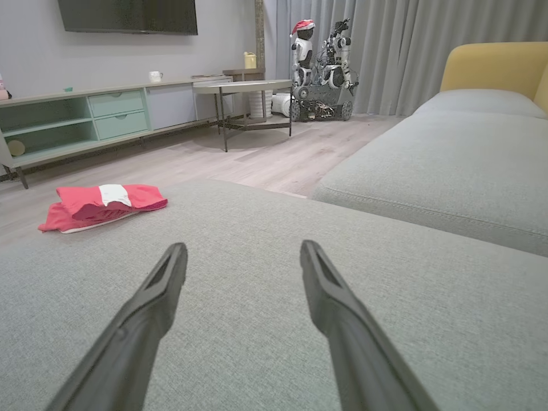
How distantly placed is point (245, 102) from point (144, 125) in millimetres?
1659

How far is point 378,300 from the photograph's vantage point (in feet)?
0.787

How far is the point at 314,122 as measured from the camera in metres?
3.214

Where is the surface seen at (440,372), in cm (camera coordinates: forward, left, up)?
(18.2, -10.7, -10.7)

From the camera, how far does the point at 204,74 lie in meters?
2.931

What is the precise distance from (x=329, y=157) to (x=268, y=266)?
5.882ft

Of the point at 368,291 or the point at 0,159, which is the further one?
the point at 0,159

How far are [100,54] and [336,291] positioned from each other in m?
2.620

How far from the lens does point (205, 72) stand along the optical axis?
2.938 meters

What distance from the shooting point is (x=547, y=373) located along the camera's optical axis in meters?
0.180

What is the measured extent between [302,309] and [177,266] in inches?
6.44

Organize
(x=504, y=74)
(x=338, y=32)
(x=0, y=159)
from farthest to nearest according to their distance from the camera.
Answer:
(x=338, y=32)
(x=504, y=74)
(x=0, y=159)

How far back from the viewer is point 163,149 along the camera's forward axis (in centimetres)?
228.6

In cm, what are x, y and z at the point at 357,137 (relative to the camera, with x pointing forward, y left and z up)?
(252.1, -68.9, 57.0)

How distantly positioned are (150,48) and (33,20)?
2.903ft

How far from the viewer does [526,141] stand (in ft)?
2.625

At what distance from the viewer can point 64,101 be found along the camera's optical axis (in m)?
1.822

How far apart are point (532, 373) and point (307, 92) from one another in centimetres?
335.8

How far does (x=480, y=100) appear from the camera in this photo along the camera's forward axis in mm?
1671

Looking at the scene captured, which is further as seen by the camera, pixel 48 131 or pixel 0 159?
pixel 48 131

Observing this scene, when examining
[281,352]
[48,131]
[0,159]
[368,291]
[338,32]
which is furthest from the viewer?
[338,32]

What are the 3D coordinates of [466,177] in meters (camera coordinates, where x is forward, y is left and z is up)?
(0.566, -0.355, 0.050)

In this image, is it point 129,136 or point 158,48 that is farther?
point 158,48
